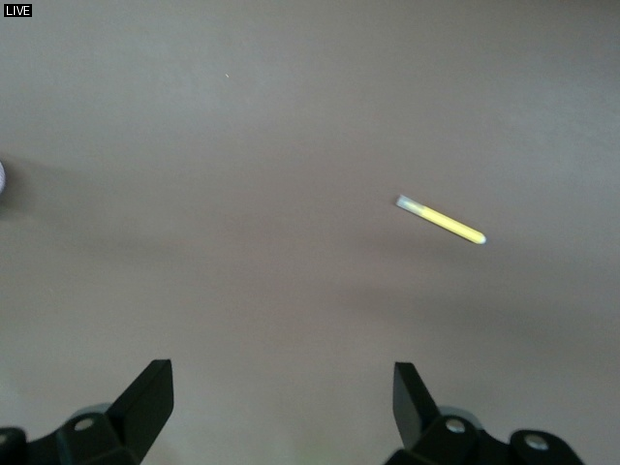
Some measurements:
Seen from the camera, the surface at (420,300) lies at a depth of 55cm.
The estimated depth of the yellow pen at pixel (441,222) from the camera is 52cm.
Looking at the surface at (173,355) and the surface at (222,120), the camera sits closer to the surface at (222,120).
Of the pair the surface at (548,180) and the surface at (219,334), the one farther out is the surface at (219,334).
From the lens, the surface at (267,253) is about 55cm away.
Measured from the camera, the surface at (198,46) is 49cm away.
